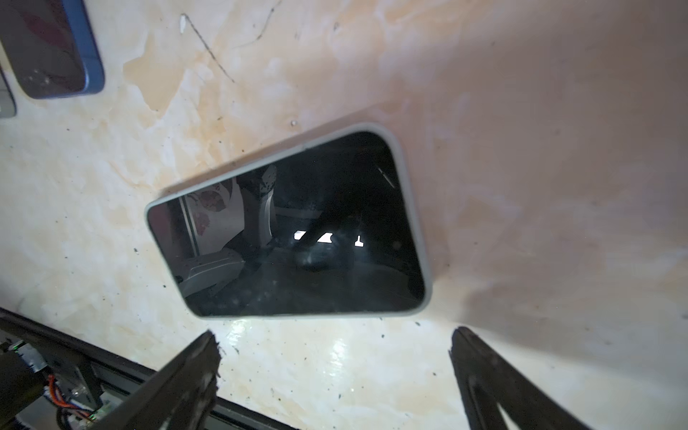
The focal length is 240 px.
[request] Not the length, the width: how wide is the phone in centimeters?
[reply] 7.5
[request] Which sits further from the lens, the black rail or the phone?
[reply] black rail
